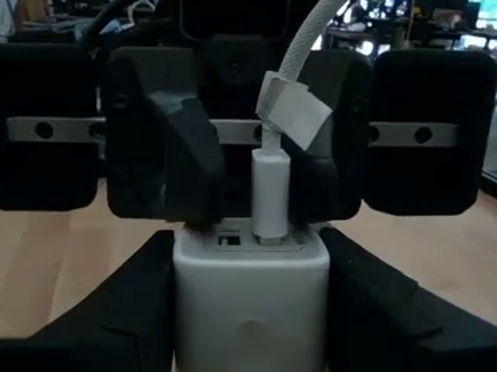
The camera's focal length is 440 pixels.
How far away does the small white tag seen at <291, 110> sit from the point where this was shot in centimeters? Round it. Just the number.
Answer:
9
